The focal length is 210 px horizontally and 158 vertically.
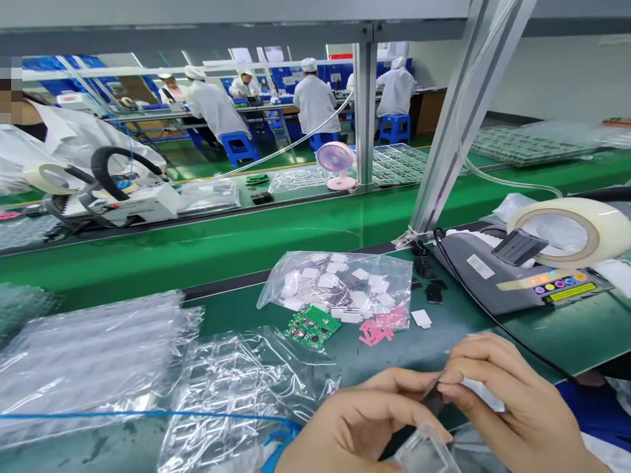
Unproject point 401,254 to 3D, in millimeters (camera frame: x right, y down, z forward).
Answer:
(202, 57, 465)

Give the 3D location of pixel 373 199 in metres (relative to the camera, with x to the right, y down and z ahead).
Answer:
(0.226, -0.192, 0.780)

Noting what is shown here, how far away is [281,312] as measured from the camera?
40.5 centimetres

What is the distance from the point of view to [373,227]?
0.908 metres

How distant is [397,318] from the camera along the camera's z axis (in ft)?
1.139

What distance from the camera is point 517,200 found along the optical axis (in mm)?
339

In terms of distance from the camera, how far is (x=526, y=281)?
0.239 meters

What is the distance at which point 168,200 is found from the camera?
2.427ft

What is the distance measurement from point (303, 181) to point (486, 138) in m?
0.993

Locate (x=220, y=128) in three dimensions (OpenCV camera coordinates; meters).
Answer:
(-1.179, -1.822, 2.908)

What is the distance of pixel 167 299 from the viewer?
1.400 ft

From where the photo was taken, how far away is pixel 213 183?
849 mm

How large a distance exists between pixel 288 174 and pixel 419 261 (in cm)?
74.5

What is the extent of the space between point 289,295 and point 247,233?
2.016 ft

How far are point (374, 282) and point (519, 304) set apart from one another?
233mm

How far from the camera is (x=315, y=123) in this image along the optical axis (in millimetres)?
2838
